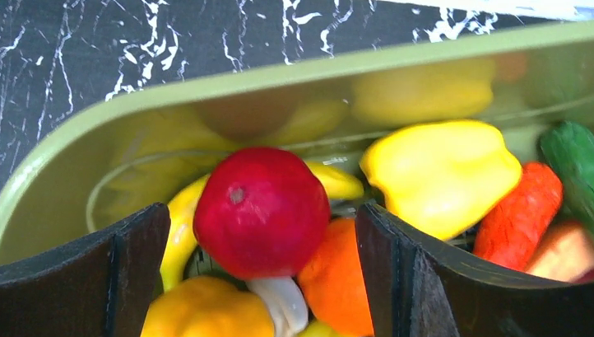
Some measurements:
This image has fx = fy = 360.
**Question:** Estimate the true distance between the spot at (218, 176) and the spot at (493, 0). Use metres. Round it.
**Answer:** about 0.29 metres

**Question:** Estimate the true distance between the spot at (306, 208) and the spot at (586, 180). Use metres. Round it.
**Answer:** about 0.19 metres

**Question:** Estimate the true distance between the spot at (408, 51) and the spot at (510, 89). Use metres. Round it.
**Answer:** about 0.08 metres

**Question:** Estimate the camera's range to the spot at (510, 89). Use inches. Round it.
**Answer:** about 7 inches

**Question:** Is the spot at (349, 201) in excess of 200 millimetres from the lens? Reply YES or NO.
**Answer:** YES

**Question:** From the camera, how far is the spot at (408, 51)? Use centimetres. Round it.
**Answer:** about 13 centimetres

